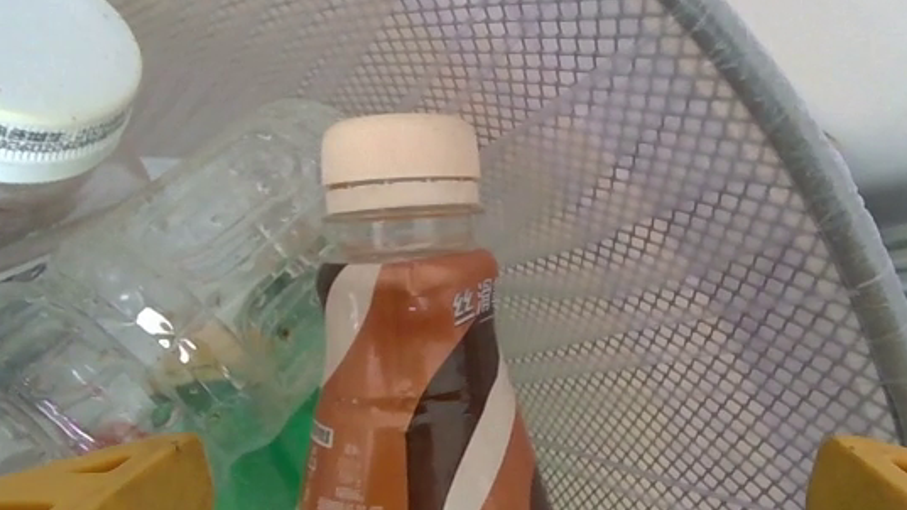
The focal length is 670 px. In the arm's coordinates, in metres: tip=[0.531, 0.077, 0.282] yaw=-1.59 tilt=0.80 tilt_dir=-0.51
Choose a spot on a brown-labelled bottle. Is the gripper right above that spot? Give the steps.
Brown-labelled bottle: at (409, 433)
Spot straight below the gripper: (443, 446)
Error right in the image ≈ -0.005 m
Error up in the image ≈ 0.003 m
Image right, in the arm's axes = (cos(yaw), sin(yaw)) = (cos(-1.59), sin(-1.59)) = (-0.019, -1.000)
Image up, in the arm's axes = (-sin(yaw), cos(yaw)) = (1.000, -0.019)
Move = error right × image right + error up × image up = -0.005 × (-0.019, -1.000) + 0.003 × (1.000, -0.019) = (0.003, 0.005) m
Target = tip + move = (0.531, 0.077) + (0.003, 0.005) = (0.534, 0.082) m
Distance to move = √(0.003² + 0.005²) = 0.006 m
Lined up (within 0.02 m)? 0.006 < 0.02, so yes
